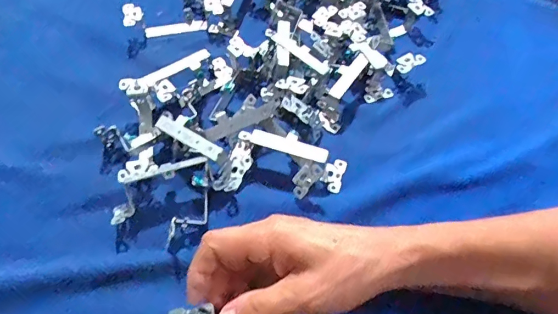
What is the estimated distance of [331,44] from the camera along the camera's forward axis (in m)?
0.458

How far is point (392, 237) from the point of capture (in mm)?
308

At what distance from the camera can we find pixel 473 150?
1.434 feet

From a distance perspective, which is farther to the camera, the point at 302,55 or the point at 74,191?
the point at 302,55

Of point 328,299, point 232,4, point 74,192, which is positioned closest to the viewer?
point 328,299

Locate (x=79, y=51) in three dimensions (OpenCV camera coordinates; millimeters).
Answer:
(-219, -116, 480)

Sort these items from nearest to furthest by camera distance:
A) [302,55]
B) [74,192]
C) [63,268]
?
[63,268], [74,192], [302,55]

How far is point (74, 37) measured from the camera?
1.610 ft

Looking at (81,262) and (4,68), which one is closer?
(81,262)

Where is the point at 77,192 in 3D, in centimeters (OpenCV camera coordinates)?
(-18.0, 3.2, 38.9)

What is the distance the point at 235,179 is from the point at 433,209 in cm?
19.3

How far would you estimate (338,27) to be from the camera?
0.459 metres

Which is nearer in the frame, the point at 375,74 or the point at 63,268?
the point at 63,268

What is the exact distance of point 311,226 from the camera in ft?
0.970

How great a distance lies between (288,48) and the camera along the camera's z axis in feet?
1.444

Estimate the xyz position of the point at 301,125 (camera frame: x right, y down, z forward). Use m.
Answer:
(0.021, -0.030, 0.420)

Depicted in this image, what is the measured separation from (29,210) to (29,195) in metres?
0.015

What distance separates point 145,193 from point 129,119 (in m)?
0.082

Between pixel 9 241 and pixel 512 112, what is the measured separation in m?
0.495

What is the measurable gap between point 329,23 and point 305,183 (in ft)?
0.625

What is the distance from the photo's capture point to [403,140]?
443 mm

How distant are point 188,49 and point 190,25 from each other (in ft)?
0.110

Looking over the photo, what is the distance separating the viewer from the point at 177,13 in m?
0.506
